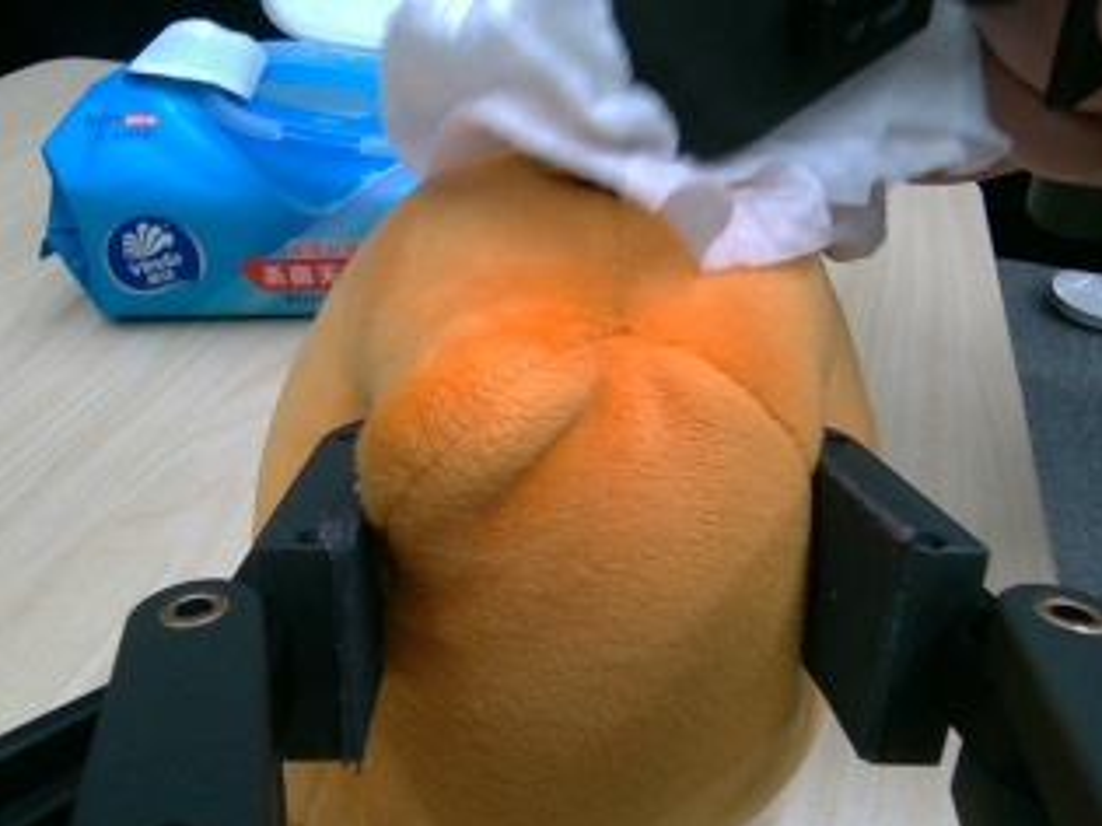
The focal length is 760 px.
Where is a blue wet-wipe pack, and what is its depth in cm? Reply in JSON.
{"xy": [222, 190], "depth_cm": 25.6}
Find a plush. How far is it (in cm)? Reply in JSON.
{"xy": [592, 390], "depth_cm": 7.6}
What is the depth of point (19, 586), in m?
0.20
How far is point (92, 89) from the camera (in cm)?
27.3
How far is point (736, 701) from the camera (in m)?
0.08
